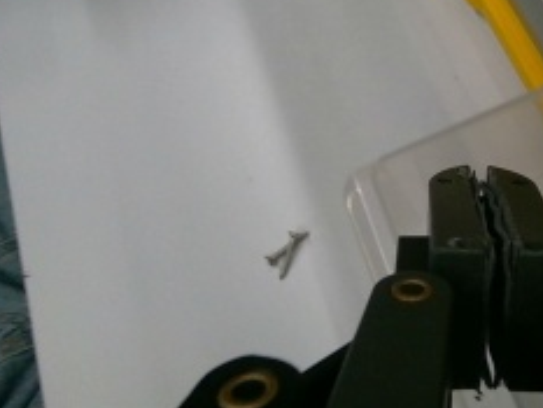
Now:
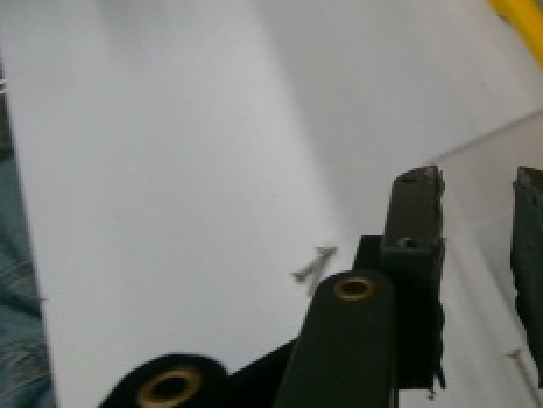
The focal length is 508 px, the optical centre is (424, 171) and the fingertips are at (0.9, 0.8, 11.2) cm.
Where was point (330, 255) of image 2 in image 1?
[303, 239]
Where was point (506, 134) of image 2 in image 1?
[475, 125]
